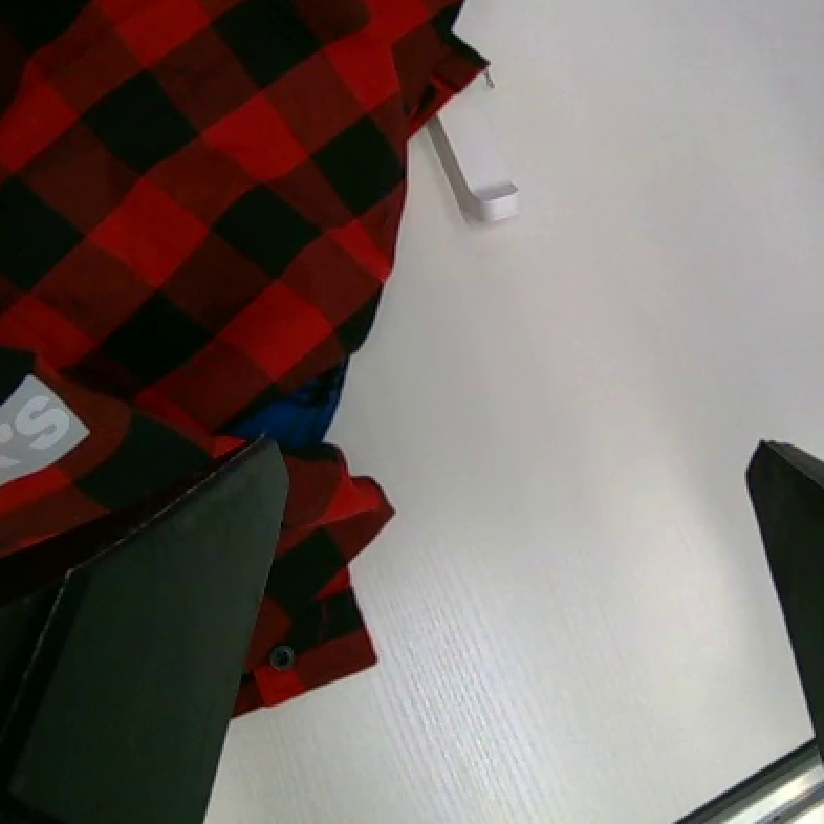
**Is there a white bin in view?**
No.

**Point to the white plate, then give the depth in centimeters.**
I can't tell, because I don't see any white plate.

**Locate a red-and-black plaid flannel shirt and estimate the distance from the camera (centimeters).**
<131, 95>, 39.1 centimeters

